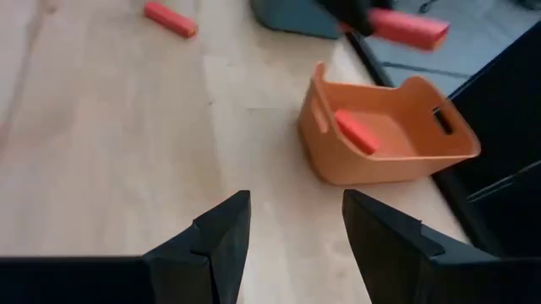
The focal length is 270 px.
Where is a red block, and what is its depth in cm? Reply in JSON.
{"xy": [359, 135], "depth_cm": 37.3}
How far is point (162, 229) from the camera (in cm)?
23.9
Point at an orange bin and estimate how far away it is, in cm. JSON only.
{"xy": [408, 116], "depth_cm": 41.1}
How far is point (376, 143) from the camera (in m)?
0.38
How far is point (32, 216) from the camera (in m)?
0.21
